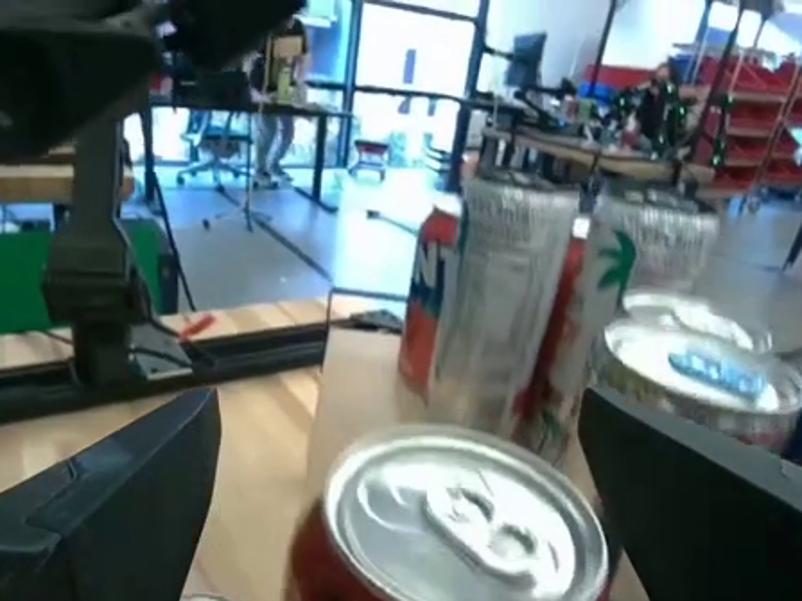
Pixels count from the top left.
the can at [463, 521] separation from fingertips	0.023 metres.
